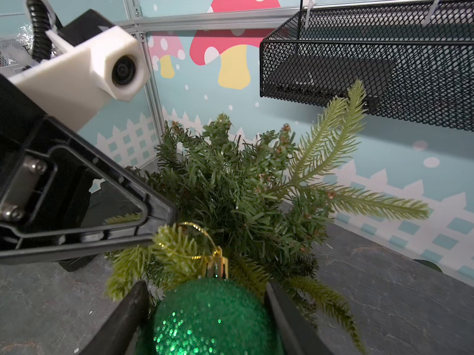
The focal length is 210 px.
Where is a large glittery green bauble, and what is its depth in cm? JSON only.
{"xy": [209, 328], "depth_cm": 7.0}
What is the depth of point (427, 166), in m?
0.41
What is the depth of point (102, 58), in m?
0.13
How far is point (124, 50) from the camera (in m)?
0.13
